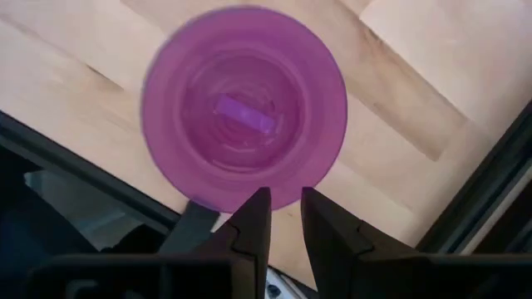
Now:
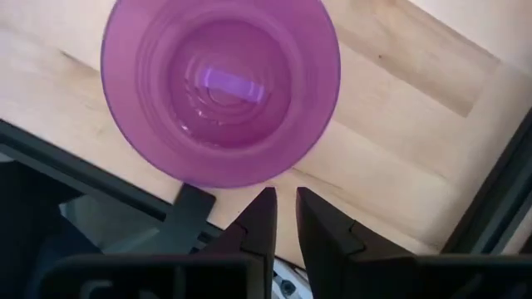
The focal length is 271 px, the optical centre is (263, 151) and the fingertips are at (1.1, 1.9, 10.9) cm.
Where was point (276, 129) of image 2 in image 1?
[279, 159]
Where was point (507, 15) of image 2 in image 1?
[478, 82]
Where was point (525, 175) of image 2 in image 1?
[480, 204]
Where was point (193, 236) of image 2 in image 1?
[196, 244]
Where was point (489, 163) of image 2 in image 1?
[447, 199]
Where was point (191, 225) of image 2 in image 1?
[195, 234]
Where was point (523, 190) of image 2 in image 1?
[477, 214]
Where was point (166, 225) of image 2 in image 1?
[173, 233]
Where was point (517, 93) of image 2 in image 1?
[476, 146]
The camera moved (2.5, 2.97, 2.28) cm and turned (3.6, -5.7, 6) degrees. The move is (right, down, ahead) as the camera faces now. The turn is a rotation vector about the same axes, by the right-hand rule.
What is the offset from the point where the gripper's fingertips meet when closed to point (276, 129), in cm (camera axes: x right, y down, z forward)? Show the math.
Same point in image 1: (279, 159)
Lens distortion: small
Without the rotation = (279, 159) rotated by (-3.6, 5.7, -6) degrees = (308, 173)
Disparity in y = 173 - 129 = 44 px
Pixels from centre = 173 - 151 = 22 px
Depth = (focal length · move down - pixels from centre · move ahead) / disparity = (271 · 2.97 - 22 · 2.28) / 44 = (804.87 - 50.16) / 44 = 754.71 / 44 = 17.2 cm
Right of the camera = (x - centre x) · depth / focal length = (276 - 263) · 17.2 / 271 = 0.8 cm
Down from the camera = (y - centre y) · depth / focal length = (129 - 151) · 17.2 / 271 = -1.4 cm
Offset = (right, down, depth) - fingertips = (0.8, -1.4, 17.2) - (1.1, 1.9, 10.9) = (-0.3, -3.3, 6.3) cm
Between the fingers? no
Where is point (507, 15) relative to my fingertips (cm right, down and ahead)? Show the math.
Same point in image 1: (478, 82)
Lens distortion: small
Without the rotation = (478, 82) rotated by (-3.6, 5.7, -6) degrees = (513, 70)
Disparity in y = 70 - 15 = 55 px
Pixels from centre = 70 - 151 = -81 px
Depth = (focal length · move down - pixels from centre · move ahead) / disparity = (271 · 2.97 - (-81) · 2.28) / 55 = (804.87 - (-184.68)) / 55 = 989.55 / 55 = 18.0 cm
Right of the camera ≈ 16.4 cm
Down from the camera ≈ -9.1 cm
Offset = (right, down, depth) - fingertips = (16.4, -9.1, 18.0) - (1.1, 1.9, 10.9) = (15.3, -11.0, 7.1) cm
Between the fingers? no
